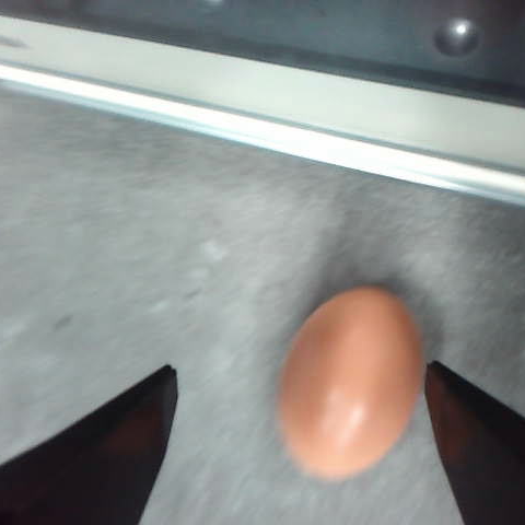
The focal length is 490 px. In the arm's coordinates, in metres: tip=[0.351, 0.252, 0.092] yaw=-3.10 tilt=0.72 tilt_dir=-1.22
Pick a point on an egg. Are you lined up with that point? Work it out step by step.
Egg: pixel (351, 381)
Spot straight below the gripper: (325, 386)
Error right in the picture ≈ 0.008 m
Error up in the picture ≈ 0.002 m
Picture right, in the arm's axes = (cos(yaw), sin(yaw)) = (cos(-3.10), sin(-3.10)) = (-0.999, -0.042)
Picture up, in the arm's axes = (-sin(yaw), cos(yaw)) = (0.042, -0.999)
Move = error right × picture right + error up × picture up = 0.008 × (-0.999, -0.042) + 0.002 × (0.042, -0.999) = (-0.008, -0.002) m
New position = tip + move = (0.351, 0.252) + (-0.008, -0.002) = (0.343, 0.250) m
Length of the move = √((-0.008)² + (-0.002)²) = 0.008 m
Lined up (within 0.02 m)? 0.008 < 0.02, so yes
